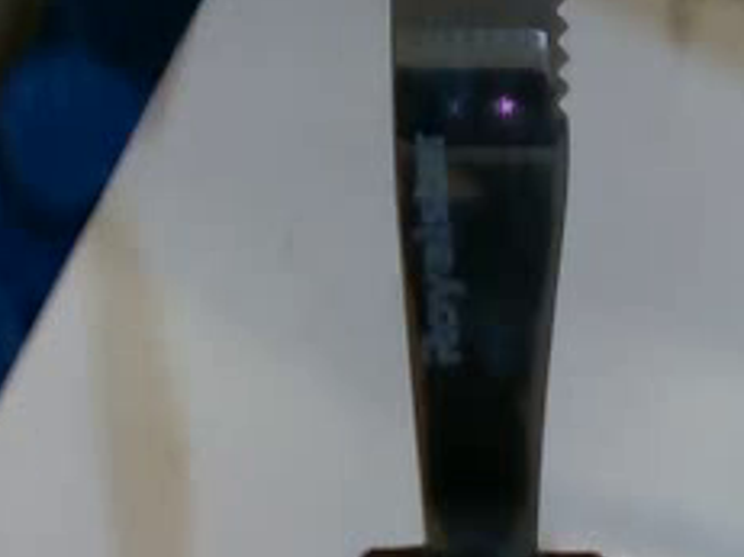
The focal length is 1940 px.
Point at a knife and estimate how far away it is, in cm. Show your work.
Position in the image: (478, 33)
Edges: (392, 59), (563, 55)
Size in the image = sqrt((563 - 392)^2 + (59 - 55)^2) = 171 px
Real size ≈ 1.4 cm
Distance from the camera = focal length * real size / size in the image = 1940 * 1.4 / 171 = 15.9 cm
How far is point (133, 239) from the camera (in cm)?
45.7
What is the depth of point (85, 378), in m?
0.452
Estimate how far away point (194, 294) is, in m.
0.451
